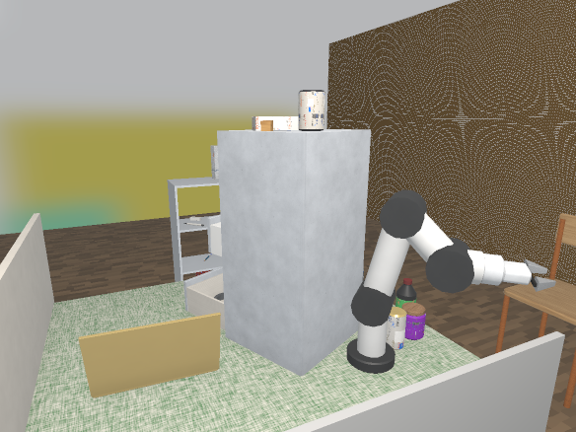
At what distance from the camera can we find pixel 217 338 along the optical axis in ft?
3.447

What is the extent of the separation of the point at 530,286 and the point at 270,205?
185.5 centimetres

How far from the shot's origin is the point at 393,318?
3.917ft

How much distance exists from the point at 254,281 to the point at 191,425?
40.4cm

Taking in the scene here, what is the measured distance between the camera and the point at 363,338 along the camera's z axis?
112.5 centimetres

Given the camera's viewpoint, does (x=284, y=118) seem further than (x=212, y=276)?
No

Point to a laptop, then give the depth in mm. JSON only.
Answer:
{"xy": [151, 354], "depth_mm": 992}

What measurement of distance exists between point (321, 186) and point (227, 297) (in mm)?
495

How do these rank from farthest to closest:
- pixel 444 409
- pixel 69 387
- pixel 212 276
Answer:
1. pixel 212 276
2. pixel 69 387
3. pixel 444 409

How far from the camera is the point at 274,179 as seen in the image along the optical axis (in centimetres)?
101.3

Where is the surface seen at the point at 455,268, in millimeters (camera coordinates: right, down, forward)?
(399, 126, 929)

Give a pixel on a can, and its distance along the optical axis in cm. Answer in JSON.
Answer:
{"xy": [311, 110], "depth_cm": 106.0}

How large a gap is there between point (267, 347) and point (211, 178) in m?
1.417

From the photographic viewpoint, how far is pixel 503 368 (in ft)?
2.885

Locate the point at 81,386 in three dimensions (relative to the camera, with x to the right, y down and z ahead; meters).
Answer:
(-0.567, 0.467, 1.039)

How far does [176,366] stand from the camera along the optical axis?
104.4cm

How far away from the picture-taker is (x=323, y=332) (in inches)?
45.06

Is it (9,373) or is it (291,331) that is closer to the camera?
(9,373)

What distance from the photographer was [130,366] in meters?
0.986

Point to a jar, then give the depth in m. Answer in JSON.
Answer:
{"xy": [414, 321], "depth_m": 1.254}
